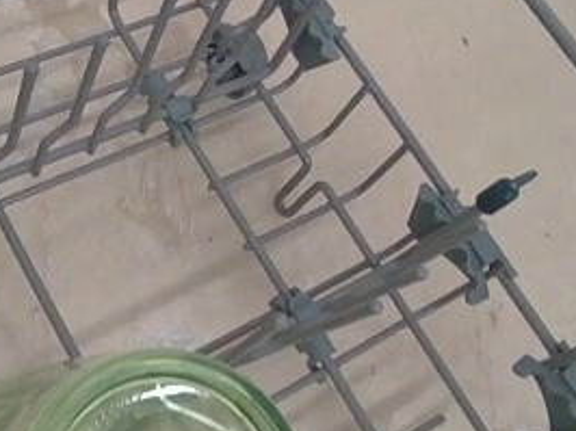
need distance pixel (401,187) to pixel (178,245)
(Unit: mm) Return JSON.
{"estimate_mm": 126}
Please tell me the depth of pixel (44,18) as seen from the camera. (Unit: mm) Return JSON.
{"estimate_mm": 405}
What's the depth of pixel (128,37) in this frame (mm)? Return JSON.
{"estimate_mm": 367}
